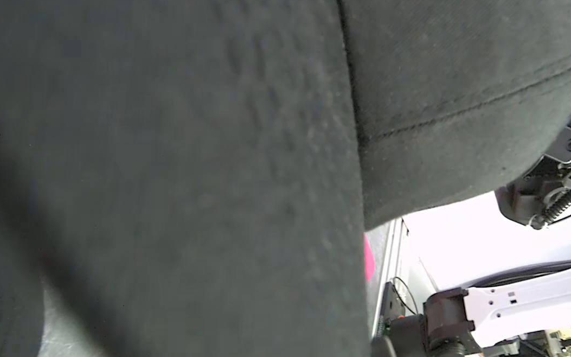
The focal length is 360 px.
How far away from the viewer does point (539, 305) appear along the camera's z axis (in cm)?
42.1

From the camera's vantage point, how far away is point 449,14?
6.9 cm

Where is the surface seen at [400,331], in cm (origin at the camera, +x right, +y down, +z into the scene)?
(17.6, 21.6, 54.7)

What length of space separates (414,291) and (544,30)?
2.541 ft

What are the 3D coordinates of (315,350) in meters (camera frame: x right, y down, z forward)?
(0.006, 0.030, 0.070)

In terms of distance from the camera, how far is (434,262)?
887mm

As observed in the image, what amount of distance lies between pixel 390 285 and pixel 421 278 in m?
0.213

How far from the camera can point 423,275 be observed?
839 mm

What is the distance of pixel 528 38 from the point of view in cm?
6.8

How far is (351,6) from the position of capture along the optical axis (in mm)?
69

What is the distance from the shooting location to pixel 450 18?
69 millimetres

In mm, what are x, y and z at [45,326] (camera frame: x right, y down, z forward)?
(-138, 81, 250)

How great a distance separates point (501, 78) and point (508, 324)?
481mm

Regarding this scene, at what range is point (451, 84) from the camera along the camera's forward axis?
0.074 metres

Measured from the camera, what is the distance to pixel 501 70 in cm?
7.1
